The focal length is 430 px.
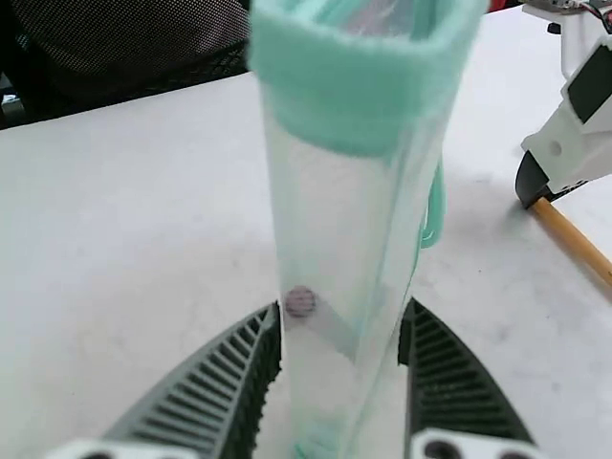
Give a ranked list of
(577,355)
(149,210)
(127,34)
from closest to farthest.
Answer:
(577,355) < (149,210) < (127,34)

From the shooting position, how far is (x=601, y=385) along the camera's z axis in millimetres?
220

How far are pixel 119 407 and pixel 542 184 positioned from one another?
283 mm

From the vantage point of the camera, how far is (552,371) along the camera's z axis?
0.23 meters

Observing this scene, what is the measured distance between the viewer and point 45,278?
0.30m

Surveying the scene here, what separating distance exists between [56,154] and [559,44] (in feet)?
1.58

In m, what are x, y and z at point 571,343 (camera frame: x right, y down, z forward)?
(0.143, 0.061, 0.235)

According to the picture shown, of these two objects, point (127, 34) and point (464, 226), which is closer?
point (464, 226)

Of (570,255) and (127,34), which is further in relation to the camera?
(127,34)

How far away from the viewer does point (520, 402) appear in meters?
0.22

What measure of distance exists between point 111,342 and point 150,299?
0.03 m

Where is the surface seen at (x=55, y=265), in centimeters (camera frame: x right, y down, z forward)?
(-18.0, 2.4, 31.0)

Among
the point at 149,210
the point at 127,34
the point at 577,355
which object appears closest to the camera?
the point at 577,355

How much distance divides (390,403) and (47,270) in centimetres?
25.1

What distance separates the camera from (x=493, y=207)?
0.984ft

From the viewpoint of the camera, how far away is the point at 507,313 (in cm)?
25.0

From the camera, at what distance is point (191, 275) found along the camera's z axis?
0.29m

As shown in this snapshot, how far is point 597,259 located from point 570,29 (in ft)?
0.44

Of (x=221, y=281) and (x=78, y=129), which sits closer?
(x=221, y=281)

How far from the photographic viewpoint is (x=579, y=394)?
21.8 cm

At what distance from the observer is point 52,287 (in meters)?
0.30

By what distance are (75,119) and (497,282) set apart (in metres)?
0.40

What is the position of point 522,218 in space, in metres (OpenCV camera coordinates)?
(0.145, -0.009, 0.292)
